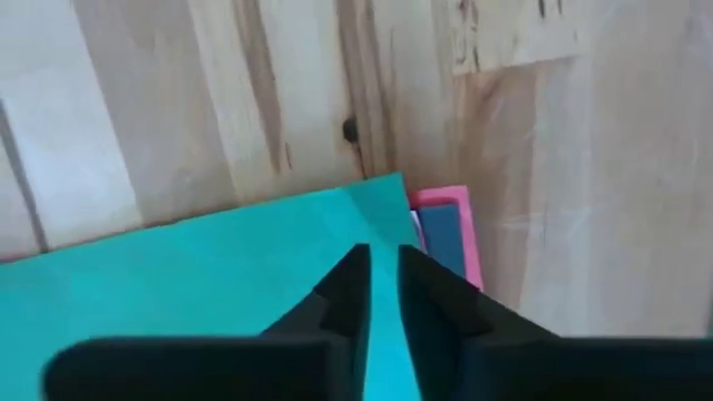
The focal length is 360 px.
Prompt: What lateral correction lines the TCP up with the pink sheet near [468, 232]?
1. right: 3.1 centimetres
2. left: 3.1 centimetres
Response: 1.

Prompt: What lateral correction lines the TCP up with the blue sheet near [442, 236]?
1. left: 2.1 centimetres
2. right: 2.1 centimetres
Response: 2.

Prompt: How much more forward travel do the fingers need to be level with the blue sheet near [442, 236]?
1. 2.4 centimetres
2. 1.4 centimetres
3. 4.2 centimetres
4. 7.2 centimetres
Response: 1.

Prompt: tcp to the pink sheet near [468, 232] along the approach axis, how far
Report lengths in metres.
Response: 0.025 metres

